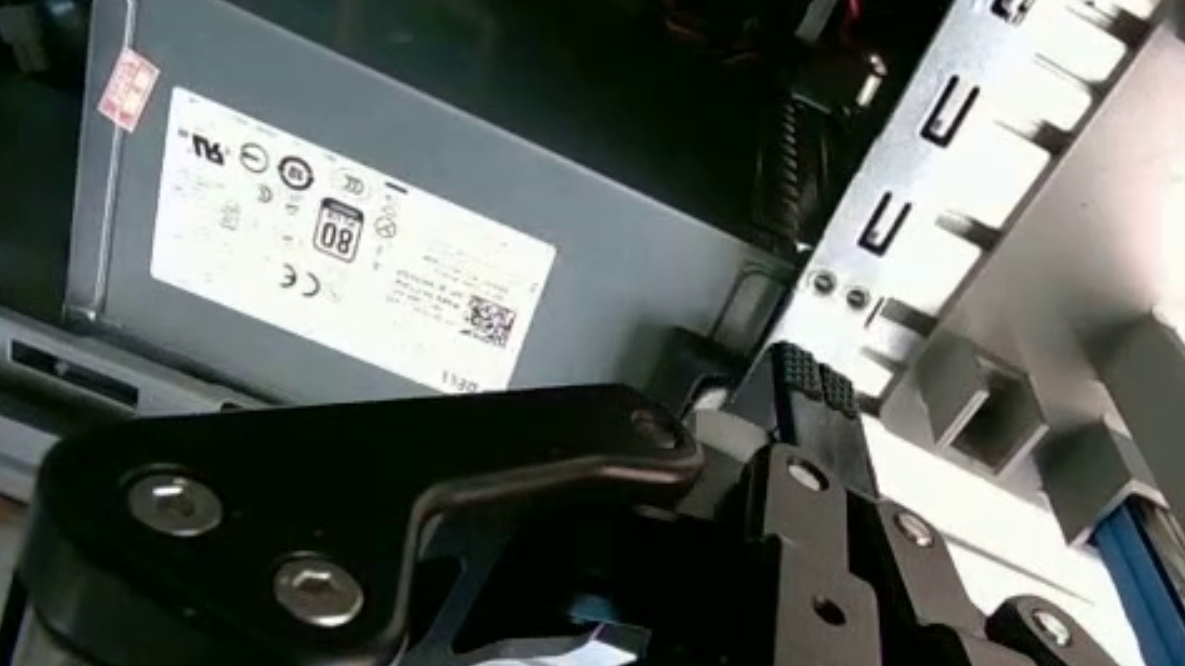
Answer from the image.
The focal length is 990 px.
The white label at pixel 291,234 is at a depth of 20.1 cm.
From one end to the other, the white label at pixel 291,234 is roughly 7.7 cm.
